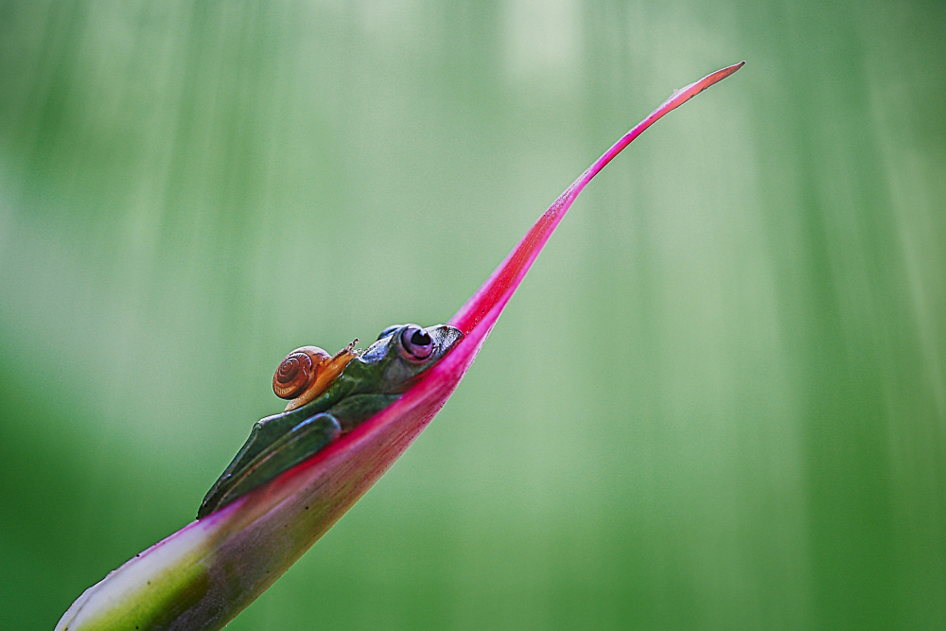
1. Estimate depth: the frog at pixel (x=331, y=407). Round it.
0.11 m.
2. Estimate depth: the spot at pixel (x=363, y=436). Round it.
0.11 m.
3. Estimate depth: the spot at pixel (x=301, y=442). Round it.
0.11 m.
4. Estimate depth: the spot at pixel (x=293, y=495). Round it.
0.11 m.
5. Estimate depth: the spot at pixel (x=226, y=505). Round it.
0.11 m.
